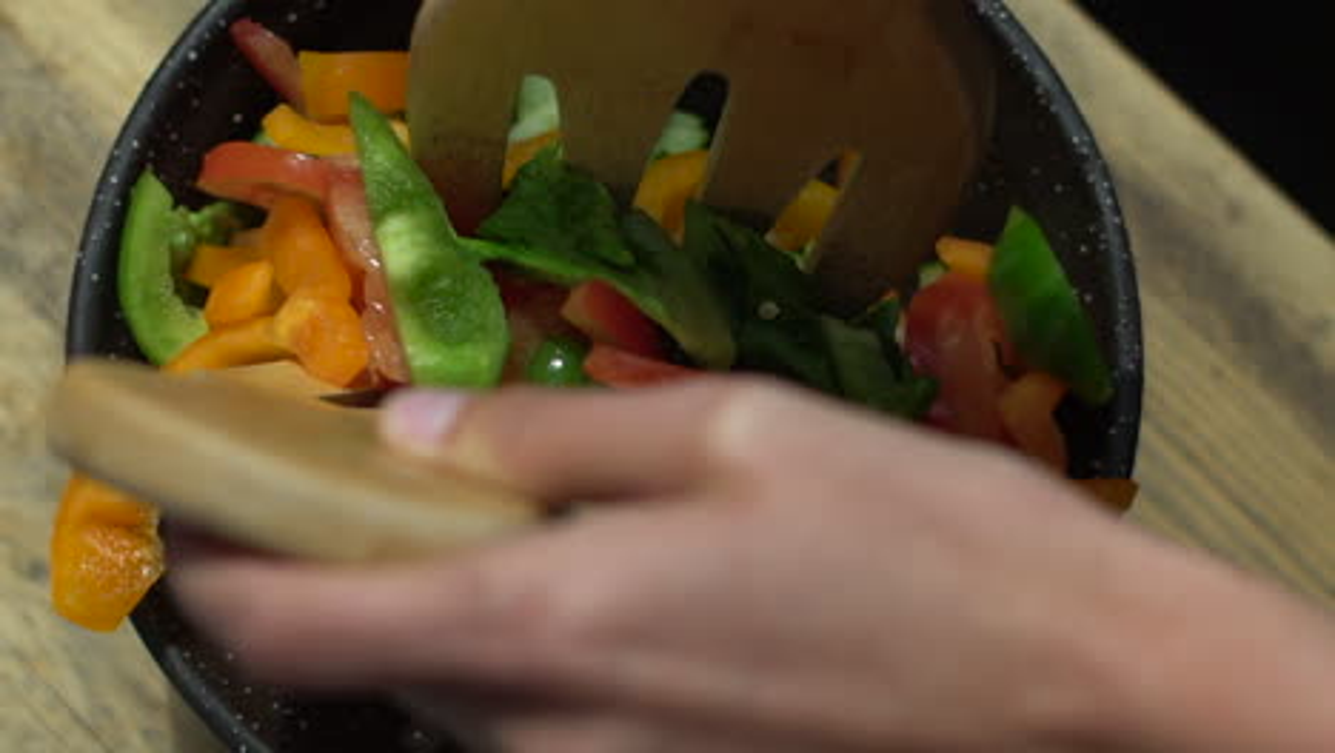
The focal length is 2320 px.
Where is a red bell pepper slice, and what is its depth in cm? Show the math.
Pixel: (959, 352)
Endpoints: (945, 275), (979, 437)
Size in the image = √((979 - 945)² + (437 - 275)²) = 166 px
Real size ≈ 4.0 cm
Distance = focal length · real size / size in the image = 2320 · 4.0 / 166 = 55.9 cm
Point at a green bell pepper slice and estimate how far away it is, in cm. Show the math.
Pixel: (429, 266)
Endpoints: (357, 95), (477, 386)
Size in the image = √((477 - 357)² + (386 - 95)²) = 315 px
Real size ≈ 7.3 cm
Distance = focal length · real size / size in the image = 2320 · 7.3 / 315 = 53.8 cm
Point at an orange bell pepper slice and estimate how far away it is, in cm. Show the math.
Pixel: (101, 554)
Endpoints: (101, 631), (106, 486)
Size in the image = √((106 - 101)² + (631 - 486)²) = 145 px
Real size ≈ 3.3 cm
Distance = focal length · real size / size in the image = 2320 · 3.3 / 145 = 52.8 cm
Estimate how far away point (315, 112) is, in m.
0.576
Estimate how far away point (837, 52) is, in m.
0.499
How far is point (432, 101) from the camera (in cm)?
52.8
